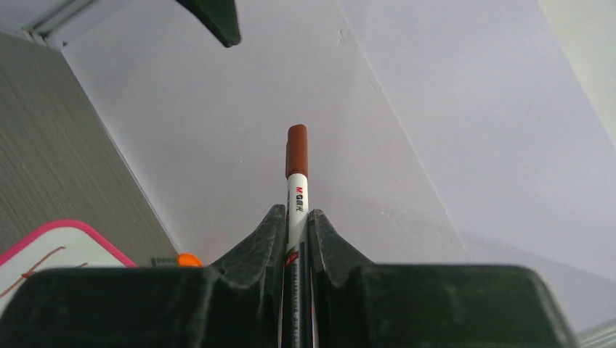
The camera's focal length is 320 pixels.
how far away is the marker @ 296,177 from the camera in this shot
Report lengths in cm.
15.4
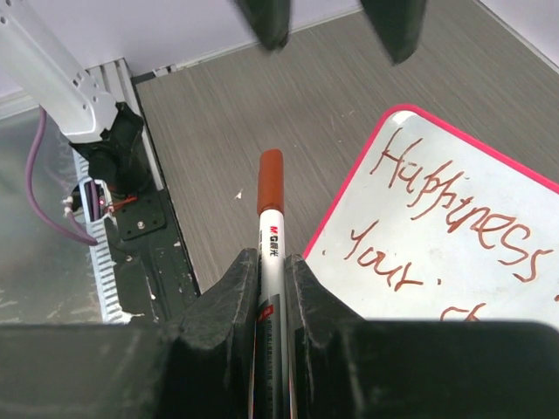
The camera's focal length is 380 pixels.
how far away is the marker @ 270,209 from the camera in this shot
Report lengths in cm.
15.6
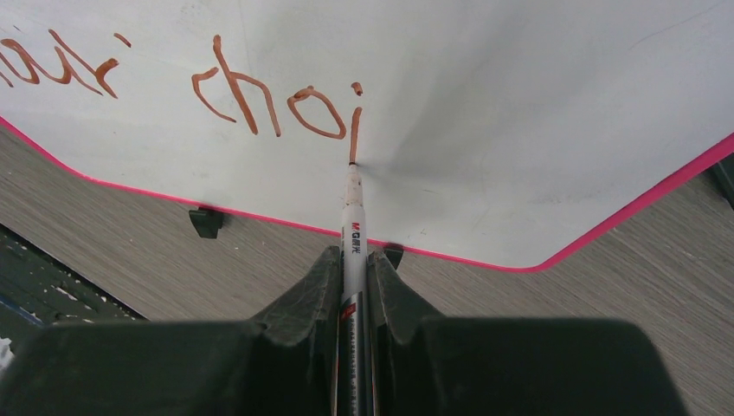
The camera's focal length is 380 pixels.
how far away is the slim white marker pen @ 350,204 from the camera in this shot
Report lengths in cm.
15.2
